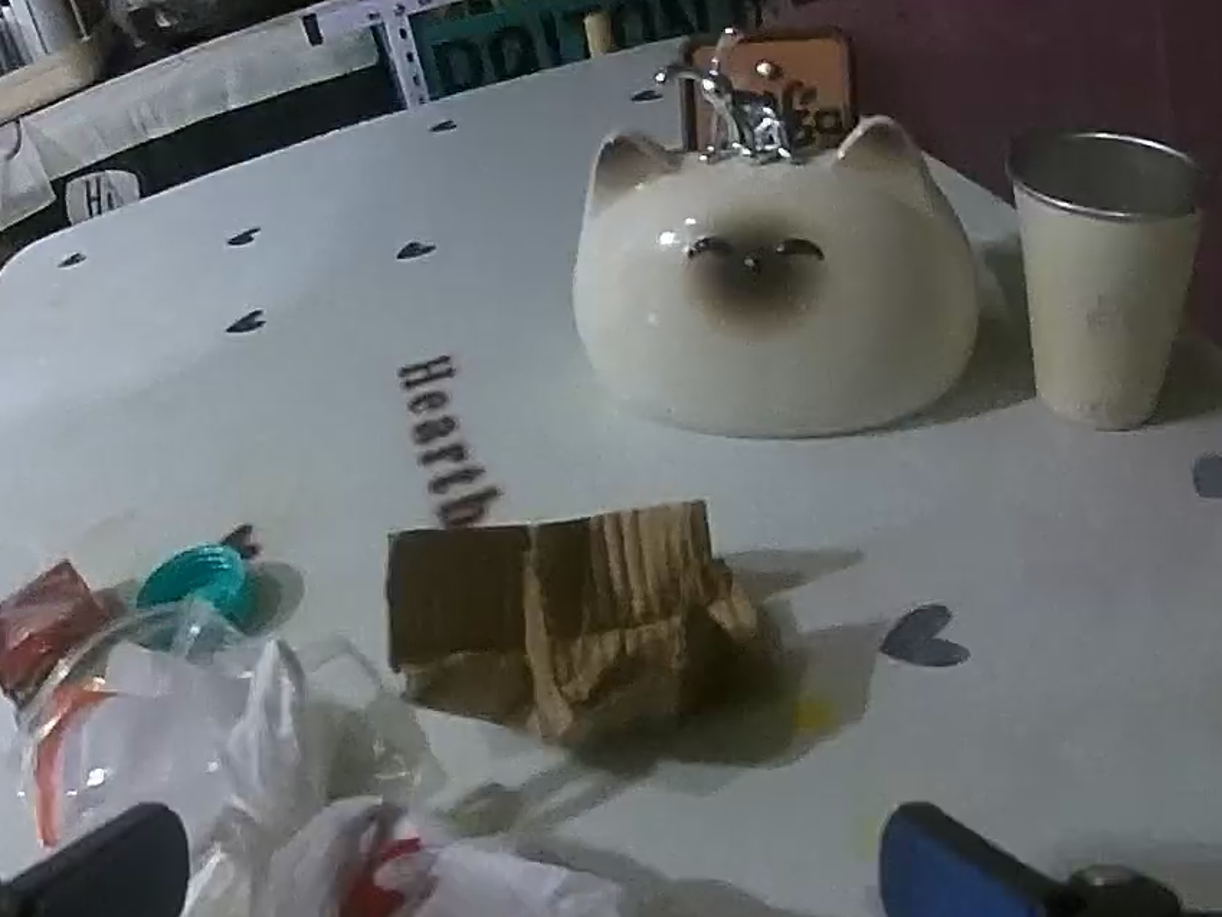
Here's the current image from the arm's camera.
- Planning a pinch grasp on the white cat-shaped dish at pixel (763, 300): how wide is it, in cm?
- 10.9 centimetres
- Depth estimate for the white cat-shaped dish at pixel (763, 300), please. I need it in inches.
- 15.4 inches
